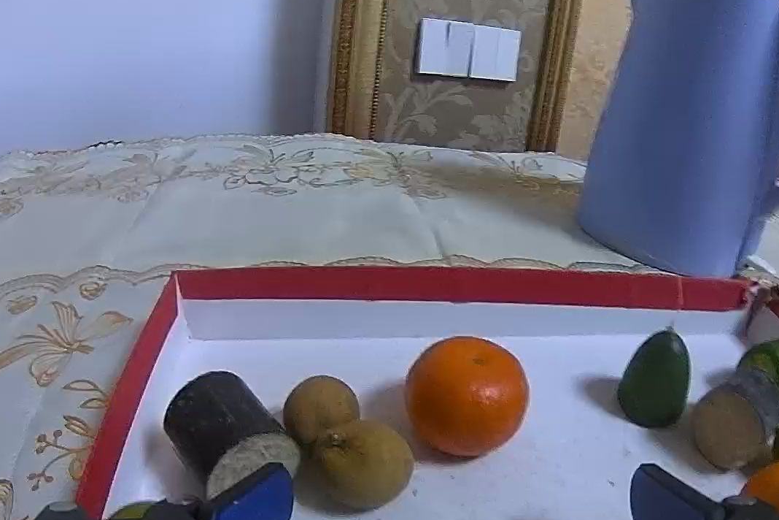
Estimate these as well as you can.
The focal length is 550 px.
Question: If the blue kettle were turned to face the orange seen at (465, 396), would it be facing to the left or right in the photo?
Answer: Left

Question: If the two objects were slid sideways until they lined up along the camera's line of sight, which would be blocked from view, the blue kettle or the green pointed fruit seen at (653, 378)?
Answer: The blue kettle

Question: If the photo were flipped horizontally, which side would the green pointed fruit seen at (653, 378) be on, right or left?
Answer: Left

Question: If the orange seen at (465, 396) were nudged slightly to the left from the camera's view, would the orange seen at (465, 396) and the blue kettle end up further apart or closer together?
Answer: Further apart

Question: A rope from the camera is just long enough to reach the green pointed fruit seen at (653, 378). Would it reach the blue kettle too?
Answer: No

